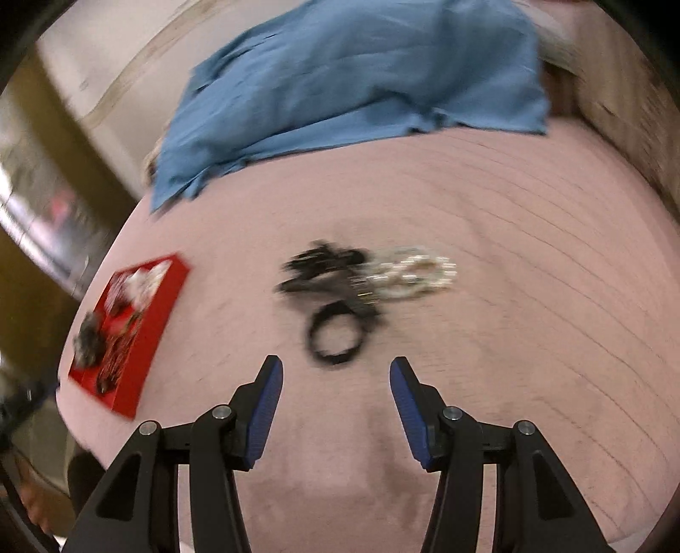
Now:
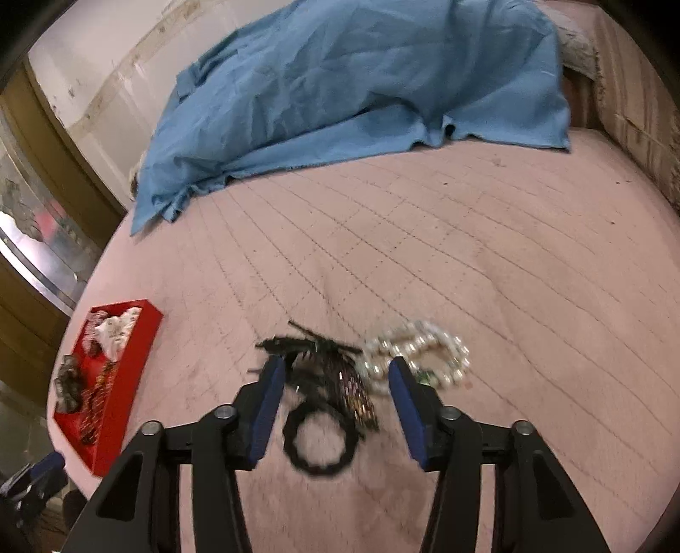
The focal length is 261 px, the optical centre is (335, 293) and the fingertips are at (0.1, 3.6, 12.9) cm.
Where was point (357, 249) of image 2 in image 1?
[362, 205]
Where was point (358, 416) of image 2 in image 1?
[368, 307]
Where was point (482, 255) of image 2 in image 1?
[467, 208]
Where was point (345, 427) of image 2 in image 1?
[357, 323]
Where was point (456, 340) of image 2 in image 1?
[444, 260]
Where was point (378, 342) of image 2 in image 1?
[380, 264]
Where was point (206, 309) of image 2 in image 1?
[232, 258]
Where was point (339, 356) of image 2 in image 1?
[350, 270]
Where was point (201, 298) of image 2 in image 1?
[226, 251]
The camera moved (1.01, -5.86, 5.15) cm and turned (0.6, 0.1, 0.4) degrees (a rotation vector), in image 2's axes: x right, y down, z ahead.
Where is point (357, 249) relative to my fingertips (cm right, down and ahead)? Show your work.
In image 1: (362, 205)
Lens distortion: too large to triangulate
Estimated depth ≈ 24.3 cm
Right of the camera = (x - centre x) · depth / focal length = (357 - 335) · 24.3 / 261 = 2.0 cm
Down from the camera = (y - centre y) · depth / focal length = (249 - 293) · 24.3 / 261 = -4.1 cm
Offset = (right, down, depth) - fingertips = (2.0, -4.1, 24.3) - (0.1, 3.6, 12.9) = (1.9, -7.7, 11.4) cm
Between the fingers? no
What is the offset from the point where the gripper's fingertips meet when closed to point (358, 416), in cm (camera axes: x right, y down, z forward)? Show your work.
In image 1: (368, 307)
Lens distortion: too large to triangulate
Estimated depth ≈ 14.7 cm
Right of the camera ≈ 1.4 cm
Down from the camera ≈ 7.5 cm
Offset = (right, down, depth) - fingertips = (1.4, 7.5, 14.7) - (0.1, 3.6, 12.9) = (1.3, 3.9, 1.8) cm
Between the fingers? no
